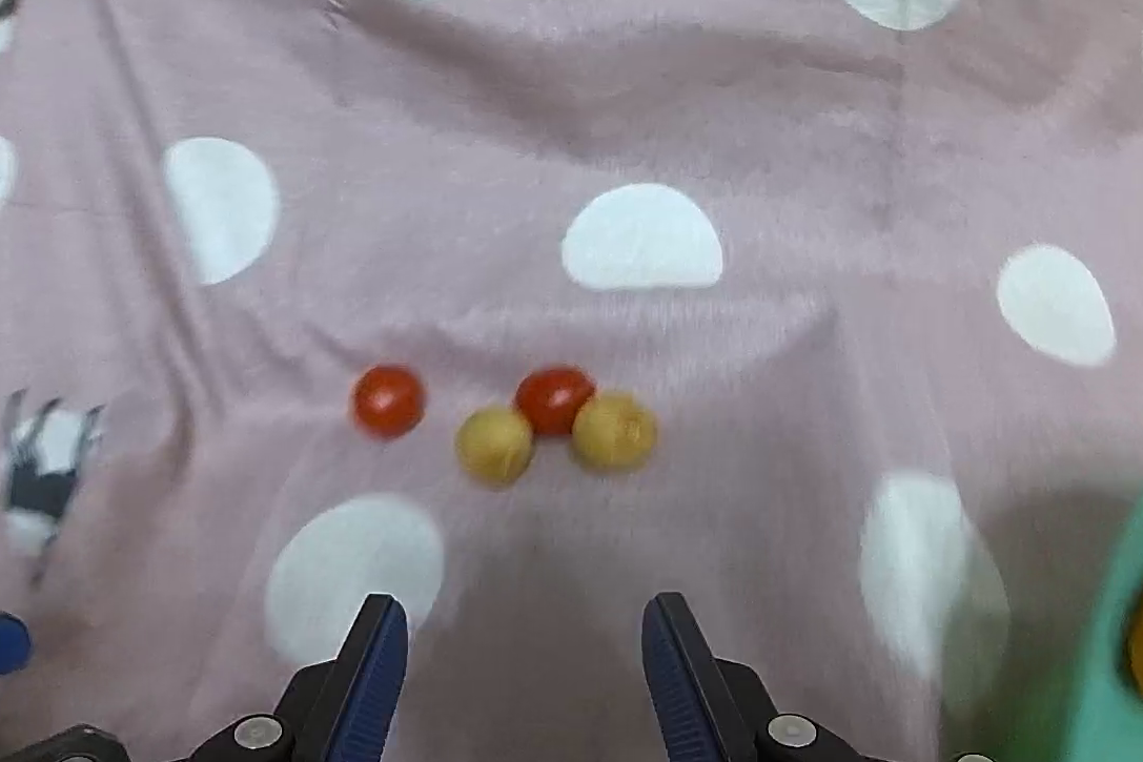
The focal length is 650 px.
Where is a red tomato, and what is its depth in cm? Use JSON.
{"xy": [553, 392], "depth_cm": 22.5}
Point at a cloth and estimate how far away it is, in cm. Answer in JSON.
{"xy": [910, 107], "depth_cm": 22.3}
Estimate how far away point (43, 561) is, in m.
0.224
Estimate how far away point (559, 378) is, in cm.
22.7
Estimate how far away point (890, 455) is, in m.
0.165
